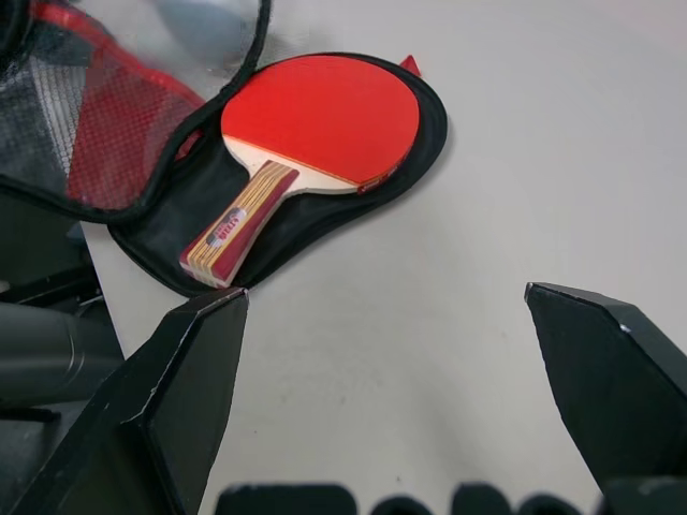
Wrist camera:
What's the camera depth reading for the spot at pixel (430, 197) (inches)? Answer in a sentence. The camera is 12.1 inches from the spot at pixel (430, 197).
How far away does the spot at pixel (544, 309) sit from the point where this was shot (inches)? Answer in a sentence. It's 3.8 inches away.
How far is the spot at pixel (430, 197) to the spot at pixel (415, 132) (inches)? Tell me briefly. Roughly 2.1 inches.
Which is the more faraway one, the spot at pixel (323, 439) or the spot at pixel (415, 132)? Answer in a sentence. The more distant is the spot at pixel (415, 132).
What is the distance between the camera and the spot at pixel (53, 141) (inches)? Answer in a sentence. The spot at pixel (53, 141) sits about 11.4 inches away.
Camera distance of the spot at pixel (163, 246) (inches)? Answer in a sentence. It's about 10.3 inches away.
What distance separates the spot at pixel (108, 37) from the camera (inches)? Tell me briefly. About 12.6 inches from the camera.
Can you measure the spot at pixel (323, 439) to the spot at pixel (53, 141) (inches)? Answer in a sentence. I get 10.5 inches.
